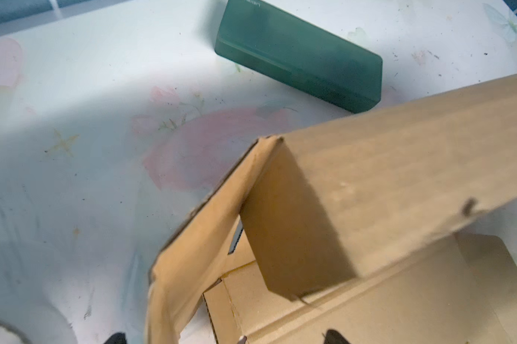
[request] Give an estimate of the overall length of the dark green block at x=268, y=40.
[reply] around 0.198 m
[request] will need to grip the dark green block at x=268, y=40, how wide is it
[reply] around 0.074 m
[request] Which is the more faraway one, the box at x=352, y=195 or the dark green block at x=268, y=40?
[reply] the dark green block
